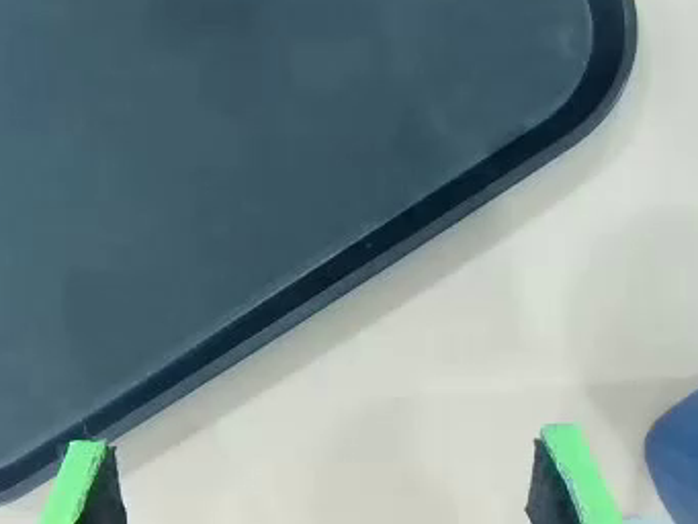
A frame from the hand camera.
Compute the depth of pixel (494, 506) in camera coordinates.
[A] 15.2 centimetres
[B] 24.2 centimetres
[B] 24.2 centimetres
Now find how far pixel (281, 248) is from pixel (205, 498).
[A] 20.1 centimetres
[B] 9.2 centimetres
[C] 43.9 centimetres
[B] 9.2 centimetres
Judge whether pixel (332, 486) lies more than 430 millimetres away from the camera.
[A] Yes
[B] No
[B] No
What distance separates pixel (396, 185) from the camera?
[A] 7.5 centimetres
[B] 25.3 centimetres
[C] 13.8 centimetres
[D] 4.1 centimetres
[B] 25.3 centimetres
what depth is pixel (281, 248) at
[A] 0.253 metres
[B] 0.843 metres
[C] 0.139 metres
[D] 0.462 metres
[A] 0.253 metres
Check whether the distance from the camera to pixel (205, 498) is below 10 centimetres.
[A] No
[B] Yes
[A] No
